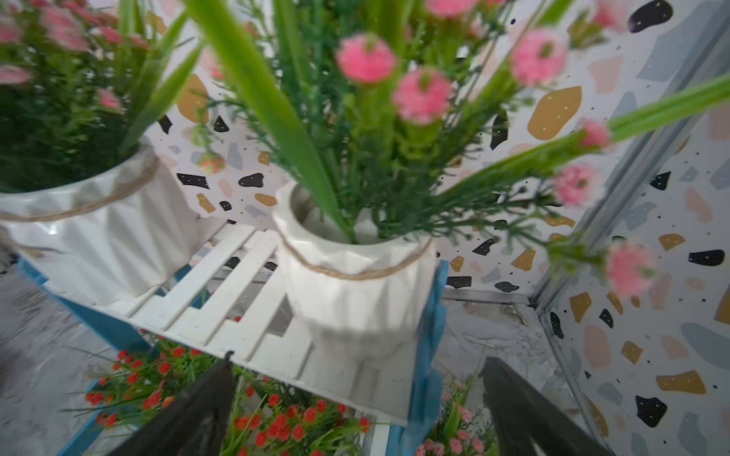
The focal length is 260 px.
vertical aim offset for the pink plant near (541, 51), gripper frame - up: 3.7 inches
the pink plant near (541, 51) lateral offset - right: 1.4 inches
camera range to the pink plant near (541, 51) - 2.0 inches
